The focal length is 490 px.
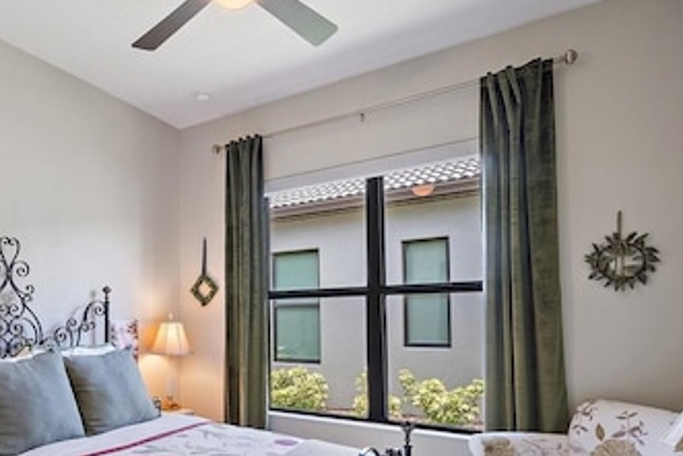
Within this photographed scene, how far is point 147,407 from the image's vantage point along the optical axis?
2.52m

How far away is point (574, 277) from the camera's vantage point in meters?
3.11

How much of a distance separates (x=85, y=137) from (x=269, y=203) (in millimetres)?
1494

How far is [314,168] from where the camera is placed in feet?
12.6

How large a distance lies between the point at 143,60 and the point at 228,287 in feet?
5.78

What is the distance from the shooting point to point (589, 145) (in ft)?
10.6

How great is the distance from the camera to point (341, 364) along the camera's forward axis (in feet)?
12.6

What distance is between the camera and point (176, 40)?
3066mm

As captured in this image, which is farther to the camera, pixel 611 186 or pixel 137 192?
pixel 137 192

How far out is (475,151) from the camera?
3.44 m

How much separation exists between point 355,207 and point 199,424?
2.07 m

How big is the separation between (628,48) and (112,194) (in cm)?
330

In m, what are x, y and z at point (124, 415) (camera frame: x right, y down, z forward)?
(-1.18, 1.02, 2.33)

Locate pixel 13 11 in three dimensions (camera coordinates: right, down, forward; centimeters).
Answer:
(-185, -122, 258)

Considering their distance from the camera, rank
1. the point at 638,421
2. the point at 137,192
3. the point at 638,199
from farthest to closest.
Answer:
the point at 137,192 → the point at 638,199 → the point at 638,421

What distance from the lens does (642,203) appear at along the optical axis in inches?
121

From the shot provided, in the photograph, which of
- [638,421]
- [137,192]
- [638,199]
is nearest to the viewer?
[638,421]

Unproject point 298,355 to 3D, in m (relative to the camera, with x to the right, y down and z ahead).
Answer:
(-0.40, 1.08, 3.98)

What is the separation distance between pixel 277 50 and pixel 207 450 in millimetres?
2523

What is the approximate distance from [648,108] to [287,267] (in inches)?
94.6

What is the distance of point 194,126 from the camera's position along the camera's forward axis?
171 inches

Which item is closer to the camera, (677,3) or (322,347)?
(677,3)

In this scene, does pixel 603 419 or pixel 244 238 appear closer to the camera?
pixel 603 419
